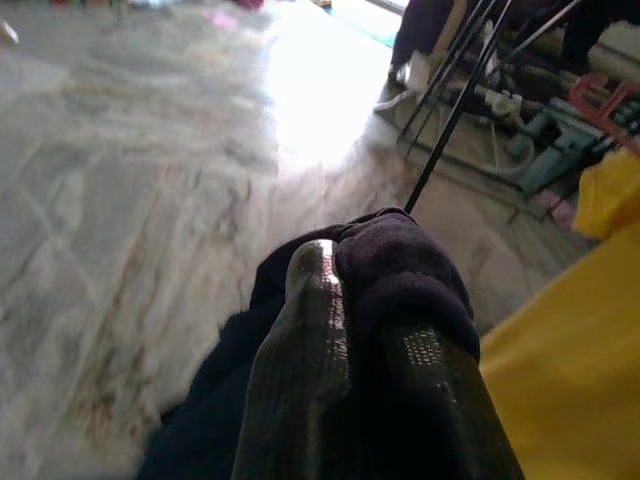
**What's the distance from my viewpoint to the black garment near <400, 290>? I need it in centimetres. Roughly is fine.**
6 cm

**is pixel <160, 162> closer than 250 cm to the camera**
yes

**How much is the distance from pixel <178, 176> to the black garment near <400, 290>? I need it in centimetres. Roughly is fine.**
110 cm

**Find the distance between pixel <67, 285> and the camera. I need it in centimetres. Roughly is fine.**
79 cm

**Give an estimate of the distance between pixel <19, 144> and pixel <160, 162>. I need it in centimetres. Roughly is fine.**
32 cm

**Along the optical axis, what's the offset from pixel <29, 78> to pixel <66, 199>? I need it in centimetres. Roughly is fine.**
-21 cm

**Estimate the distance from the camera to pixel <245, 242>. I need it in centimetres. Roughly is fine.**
100 cm

